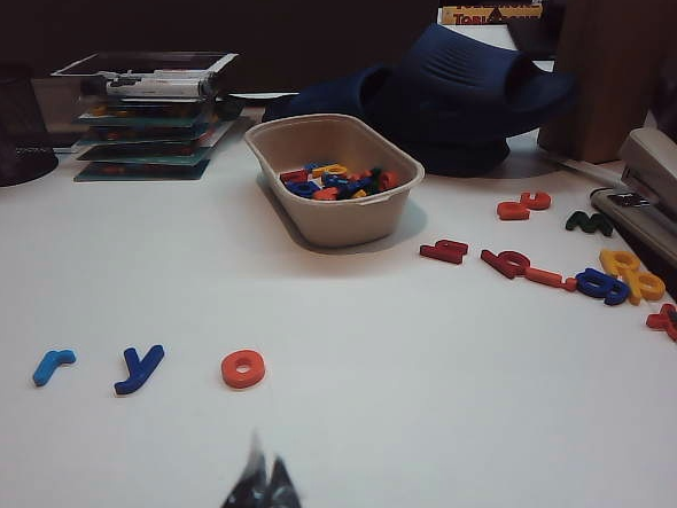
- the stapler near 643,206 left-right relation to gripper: right
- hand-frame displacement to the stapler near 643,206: right: 10.1 inches / down: 3.6 inches / forward: 12.4 inches
